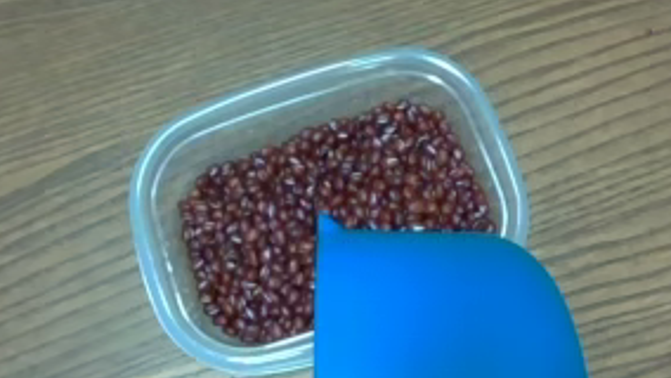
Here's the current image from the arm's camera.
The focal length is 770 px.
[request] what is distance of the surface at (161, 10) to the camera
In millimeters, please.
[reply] Its depth is about 424 mm.
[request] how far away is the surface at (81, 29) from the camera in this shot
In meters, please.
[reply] Estimated at 0.422 m.
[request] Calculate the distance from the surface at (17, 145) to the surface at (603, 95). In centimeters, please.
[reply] Around 31.0 cm, point to point.
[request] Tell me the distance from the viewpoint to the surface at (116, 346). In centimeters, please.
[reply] The surface at (116, 346) sits about 37.6 cm away.
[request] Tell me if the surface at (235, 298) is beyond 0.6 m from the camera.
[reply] no
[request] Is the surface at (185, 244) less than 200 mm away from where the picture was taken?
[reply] no
